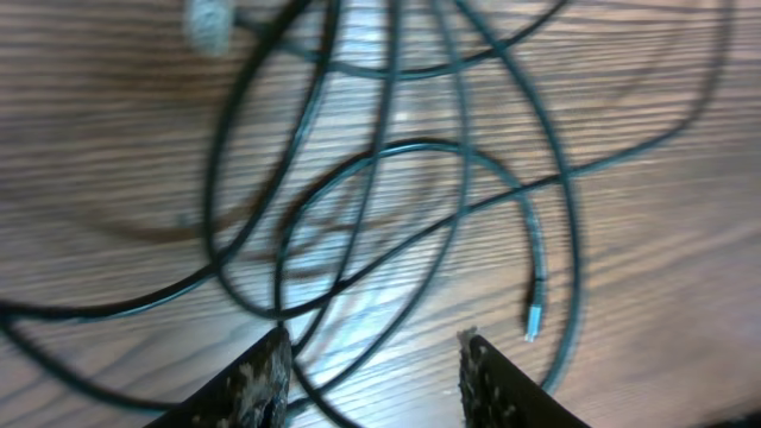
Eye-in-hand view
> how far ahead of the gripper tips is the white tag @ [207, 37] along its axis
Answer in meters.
0.050 m
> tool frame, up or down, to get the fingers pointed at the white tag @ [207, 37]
up
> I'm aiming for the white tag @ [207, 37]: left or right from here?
left
